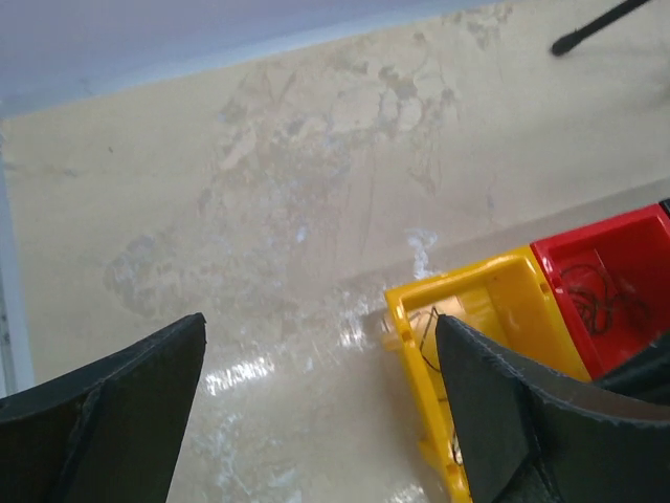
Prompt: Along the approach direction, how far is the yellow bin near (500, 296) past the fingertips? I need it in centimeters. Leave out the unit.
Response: 12.7

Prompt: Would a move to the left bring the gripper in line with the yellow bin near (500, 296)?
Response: No

